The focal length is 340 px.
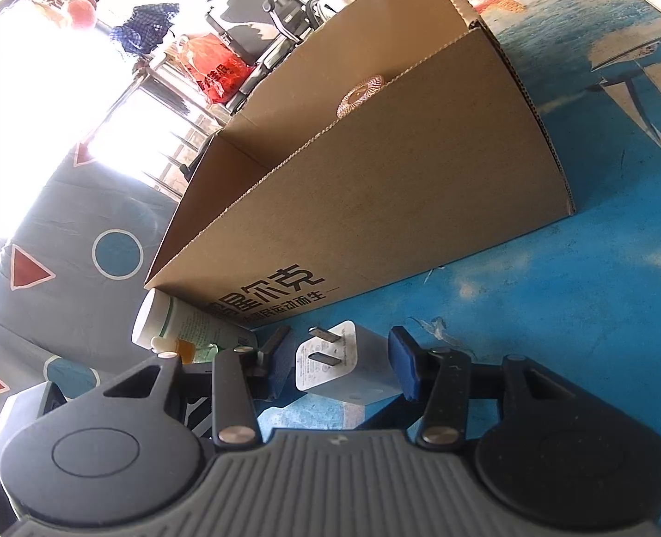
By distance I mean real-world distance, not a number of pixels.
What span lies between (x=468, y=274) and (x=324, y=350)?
0.311 feet

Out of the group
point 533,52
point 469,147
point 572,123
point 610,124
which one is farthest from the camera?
point 533,52

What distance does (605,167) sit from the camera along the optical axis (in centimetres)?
13.9

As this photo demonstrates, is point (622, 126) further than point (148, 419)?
Yes

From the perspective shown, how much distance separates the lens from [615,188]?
0.432ft

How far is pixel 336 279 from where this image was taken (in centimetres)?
22.8

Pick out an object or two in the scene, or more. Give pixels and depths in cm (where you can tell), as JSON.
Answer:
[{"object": "copper lid", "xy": [361, 96]}, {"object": "box", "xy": [381, 192], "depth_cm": 15.1}, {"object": "blue painted table", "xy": [589, 294], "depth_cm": 12.7}, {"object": "white bottle", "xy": [173, 317], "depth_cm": 26.5}]

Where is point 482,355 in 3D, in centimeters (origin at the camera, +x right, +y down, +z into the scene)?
(7.6, 4.4, 15.8)

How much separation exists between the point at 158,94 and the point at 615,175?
6.787 ft

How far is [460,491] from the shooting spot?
4.3cm

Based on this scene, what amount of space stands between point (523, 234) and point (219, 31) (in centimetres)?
196.8

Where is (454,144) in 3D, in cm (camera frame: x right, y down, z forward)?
(4.8, -4.8, 12.2)

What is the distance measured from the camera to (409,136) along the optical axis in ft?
0.40

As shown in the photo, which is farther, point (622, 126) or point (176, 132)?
point (176, 132)

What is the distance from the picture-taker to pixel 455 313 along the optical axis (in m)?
0.18

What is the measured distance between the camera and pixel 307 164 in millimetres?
140

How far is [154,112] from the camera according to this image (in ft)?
5.17

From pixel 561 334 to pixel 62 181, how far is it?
5.383ft
